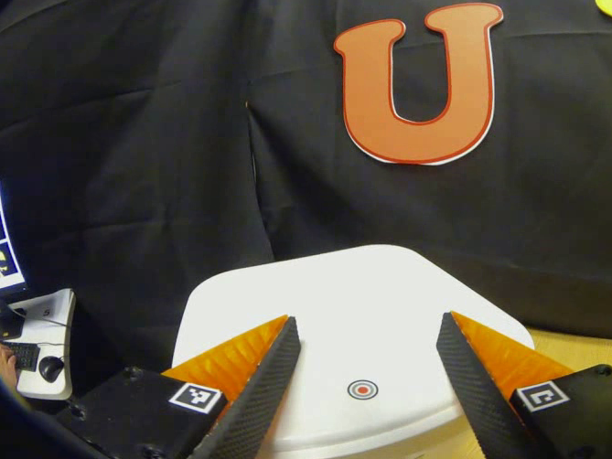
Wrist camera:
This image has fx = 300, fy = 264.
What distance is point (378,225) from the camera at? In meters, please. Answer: About 0.511 m
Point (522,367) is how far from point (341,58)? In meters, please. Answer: About 0.567 m
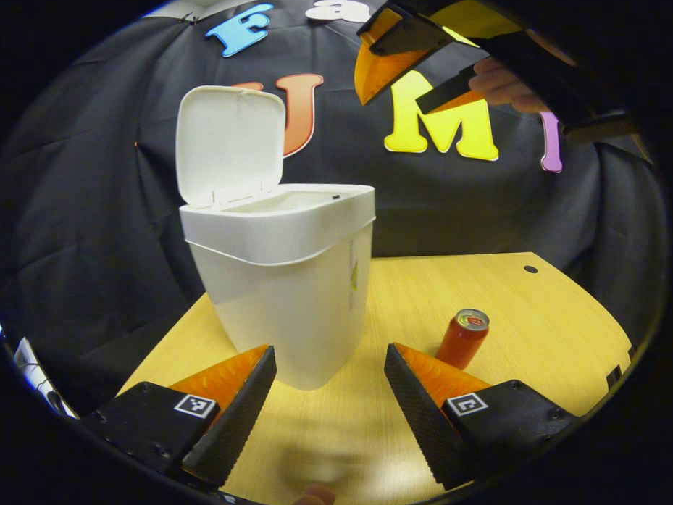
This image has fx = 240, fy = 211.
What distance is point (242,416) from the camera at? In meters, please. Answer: About 0.072 m
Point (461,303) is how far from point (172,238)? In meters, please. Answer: About 0.845 m
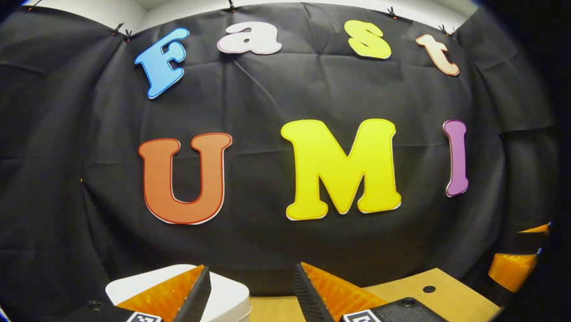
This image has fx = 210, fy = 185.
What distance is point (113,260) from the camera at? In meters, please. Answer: About 0.481 m
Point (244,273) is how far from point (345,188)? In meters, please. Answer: About 0.399 m
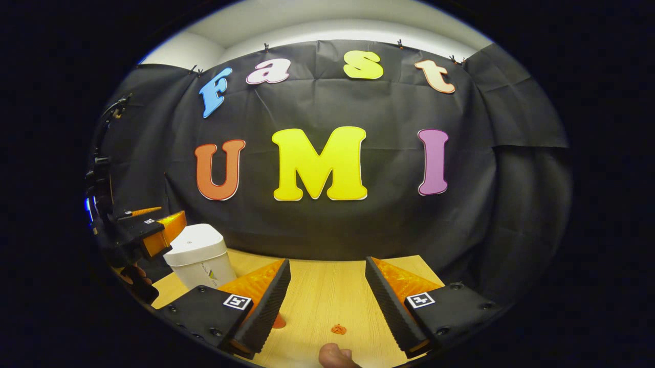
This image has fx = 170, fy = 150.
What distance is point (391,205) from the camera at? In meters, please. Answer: About 0.610 m
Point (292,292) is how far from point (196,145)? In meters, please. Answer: About 0.916 m
